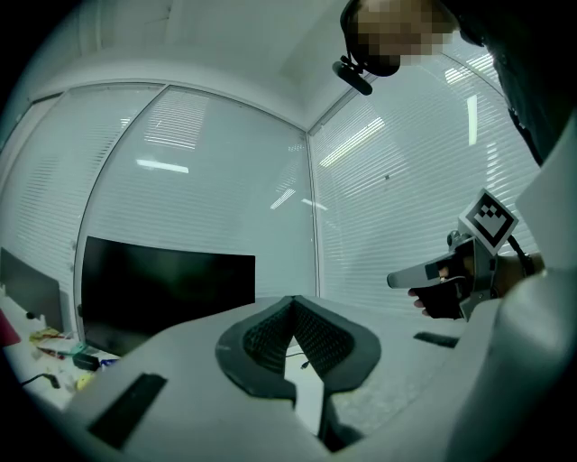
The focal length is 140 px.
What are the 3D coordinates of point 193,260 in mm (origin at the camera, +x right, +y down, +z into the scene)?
(-283, 89, 351)

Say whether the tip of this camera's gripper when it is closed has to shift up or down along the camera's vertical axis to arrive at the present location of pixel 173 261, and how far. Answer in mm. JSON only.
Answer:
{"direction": "down", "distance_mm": 37}

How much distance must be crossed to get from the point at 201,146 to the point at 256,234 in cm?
57.5

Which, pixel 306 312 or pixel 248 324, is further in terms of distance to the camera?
pixel 306 312

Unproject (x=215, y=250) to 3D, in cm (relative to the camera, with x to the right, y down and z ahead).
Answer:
(-32.0, 8.9, 55.2)

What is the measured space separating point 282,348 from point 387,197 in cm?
66.0

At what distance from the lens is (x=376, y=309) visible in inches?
19.19

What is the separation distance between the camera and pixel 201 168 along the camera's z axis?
1.916ft

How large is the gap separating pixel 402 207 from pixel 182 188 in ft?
3.148

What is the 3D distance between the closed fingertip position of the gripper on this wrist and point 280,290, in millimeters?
613

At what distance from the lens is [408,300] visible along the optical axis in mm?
385

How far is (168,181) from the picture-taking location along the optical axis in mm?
487

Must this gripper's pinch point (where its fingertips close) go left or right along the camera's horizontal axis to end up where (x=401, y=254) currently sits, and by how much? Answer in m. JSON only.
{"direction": "right", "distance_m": 0.435}

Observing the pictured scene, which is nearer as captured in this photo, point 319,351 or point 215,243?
point 319,351

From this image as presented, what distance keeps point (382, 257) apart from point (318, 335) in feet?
1.916

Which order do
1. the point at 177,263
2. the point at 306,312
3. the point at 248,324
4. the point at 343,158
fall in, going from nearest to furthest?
the point at 248,324 < the point at 306,312 < the point at 177,263 < the point at 343,158

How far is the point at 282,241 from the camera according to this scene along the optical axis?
0.736m

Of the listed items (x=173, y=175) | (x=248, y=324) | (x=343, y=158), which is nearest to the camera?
(x=248, y=324)

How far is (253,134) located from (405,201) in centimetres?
95.3

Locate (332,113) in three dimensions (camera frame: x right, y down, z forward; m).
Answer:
(0.346, -0.940, 0.871)

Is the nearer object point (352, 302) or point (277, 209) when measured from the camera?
point (352, 302)

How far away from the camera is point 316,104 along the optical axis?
3.403 ft

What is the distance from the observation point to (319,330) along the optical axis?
73mm

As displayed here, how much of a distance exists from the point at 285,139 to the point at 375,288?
113.3 centimetres

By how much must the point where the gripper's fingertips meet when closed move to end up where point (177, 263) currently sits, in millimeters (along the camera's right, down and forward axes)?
(-334, 42, 216)

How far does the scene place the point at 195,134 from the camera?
590 millimetres

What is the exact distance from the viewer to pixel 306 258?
0.791 metres
